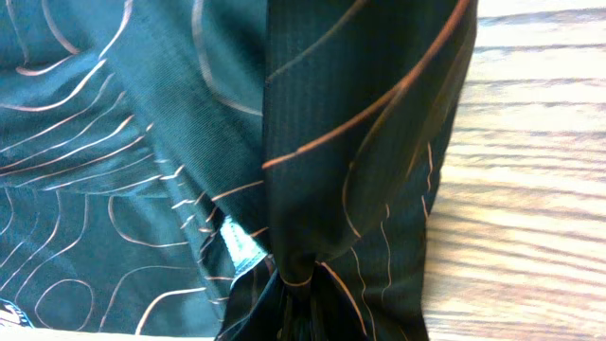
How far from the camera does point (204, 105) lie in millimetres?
121

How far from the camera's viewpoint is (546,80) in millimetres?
97

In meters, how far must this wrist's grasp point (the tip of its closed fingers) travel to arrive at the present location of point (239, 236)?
0.050

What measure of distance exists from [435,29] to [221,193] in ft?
0.325

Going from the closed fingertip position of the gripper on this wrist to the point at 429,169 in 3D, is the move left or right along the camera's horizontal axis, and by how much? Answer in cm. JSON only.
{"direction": "right", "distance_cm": 4.7}

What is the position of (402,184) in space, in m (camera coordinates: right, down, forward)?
(0.037, 0.005, 0.111)

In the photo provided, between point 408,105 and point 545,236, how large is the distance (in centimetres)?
8.0

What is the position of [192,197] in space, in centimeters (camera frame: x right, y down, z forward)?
(-4.8, 1.3, 13.6)

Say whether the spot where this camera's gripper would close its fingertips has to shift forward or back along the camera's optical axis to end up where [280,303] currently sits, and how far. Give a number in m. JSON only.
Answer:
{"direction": "back", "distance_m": 0.027}

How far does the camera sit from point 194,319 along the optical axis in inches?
6.52

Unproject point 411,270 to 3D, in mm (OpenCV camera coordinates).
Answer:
(47, 43, 129)

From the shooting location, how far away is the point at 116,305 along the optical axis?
17.3cm

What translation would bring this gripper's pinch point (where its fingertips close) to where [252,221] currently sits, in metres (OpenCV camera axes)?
(-0.021, -0.012, 0.038)

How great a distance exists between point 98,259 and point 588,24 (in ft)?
0.748

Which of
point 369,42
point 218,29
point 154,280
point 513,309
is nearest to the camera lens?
point 369,42

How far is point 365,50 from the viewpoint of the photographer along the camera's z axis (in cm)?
8.9

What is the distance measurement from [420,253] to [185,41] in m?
0.125

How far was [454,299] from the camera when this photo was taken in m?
0.139

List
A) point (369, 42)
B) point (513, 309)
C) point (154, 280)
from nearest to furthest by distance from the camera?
point (369, 42)
point (513, 309)
point (154, 280)

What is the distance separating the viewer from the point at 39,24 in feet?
0.401

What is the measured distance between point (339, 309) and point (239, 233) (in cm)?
8.0

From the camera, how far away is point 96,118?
0.132 metres

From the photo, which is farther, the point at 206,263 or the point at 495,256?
the point at 206,263

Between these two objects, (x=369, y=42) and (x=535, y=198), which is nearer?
(x=369, y=42)

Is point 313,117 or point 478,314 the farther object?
point 478,314

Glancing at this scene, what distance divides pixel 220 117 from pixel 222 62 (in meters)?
0.021

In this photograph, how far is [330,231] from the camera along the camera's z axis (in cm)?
9.8
